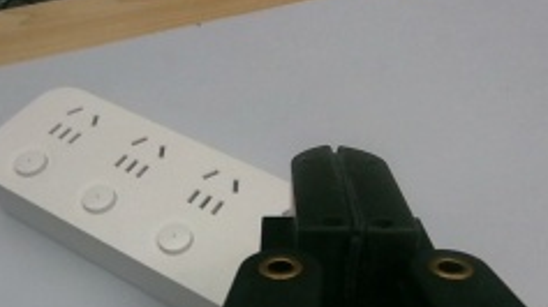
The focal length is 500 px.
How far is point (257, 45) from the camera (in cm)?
34.3
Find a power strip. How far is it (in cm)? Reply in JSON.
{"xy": [153, 204], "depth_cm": 22.6}
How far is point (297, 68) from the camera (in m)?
0.330
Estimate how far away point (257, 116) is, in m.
0.303
